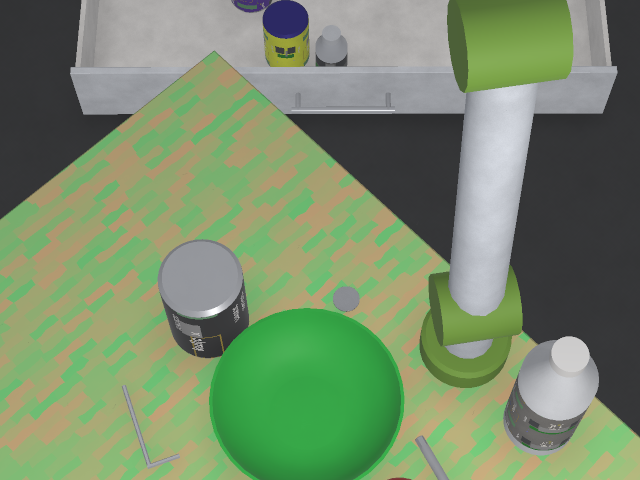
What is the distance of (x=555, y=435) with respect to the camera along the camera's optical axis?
1135mm

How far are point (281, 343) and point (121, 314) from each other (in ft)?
0.515

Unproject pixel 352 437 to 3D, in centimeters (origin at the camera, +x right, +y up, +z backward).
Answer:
(2.9, -17.8, -119.4)

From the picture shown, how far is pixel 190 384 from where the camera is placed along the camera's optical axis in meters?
1.221

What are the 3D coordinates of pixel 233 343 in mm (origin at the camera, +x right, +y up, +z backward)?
(-78, -93, -1191)

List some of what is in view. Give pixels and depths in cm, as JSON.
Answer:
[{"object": "coin", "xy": [346, 298], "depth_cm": 125.4}, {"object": "hex key", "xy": [140, 435], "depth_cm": 119.7}]

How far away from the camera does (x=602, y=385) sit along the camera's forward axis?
78.05 inches

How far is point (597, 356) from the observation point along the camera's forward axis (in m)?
2.002

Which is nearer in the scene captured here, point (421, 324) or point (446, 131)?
point (421, 324)

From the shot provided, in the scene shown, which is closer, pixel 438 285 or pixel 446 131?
pixel 438 285

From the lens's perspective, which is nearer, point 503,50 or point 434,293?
point 503,50

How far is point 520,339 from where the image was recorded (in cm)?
123.8

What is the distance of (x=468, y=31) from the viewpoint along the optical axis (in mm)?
830

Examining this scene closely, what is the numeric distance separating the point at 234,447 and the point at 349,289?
0.193 meters

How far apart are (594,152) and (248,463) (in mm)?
1161

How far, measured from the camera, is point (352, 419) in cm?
120.1

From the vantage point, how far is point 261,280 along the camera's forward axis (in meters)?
1.265

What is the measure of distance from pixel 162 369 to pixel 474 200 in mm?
389
